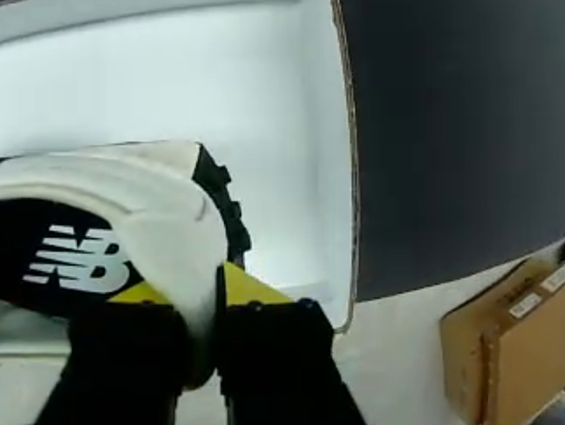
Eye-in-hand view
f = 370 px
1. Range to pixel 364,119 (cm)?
I'd estimate 36.0 cm.
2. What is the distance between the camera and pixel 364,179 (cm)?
Estimated at 37.5 cm.
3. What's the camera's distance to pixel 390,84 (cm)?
35.6 cm or so.
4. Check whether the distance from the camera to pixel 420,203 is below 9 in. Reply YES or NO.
NO
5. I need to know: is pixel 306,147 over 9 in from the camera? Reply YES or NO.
YES
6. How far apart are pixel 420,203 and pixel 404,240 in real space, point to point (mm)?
Looks like 43 mm.
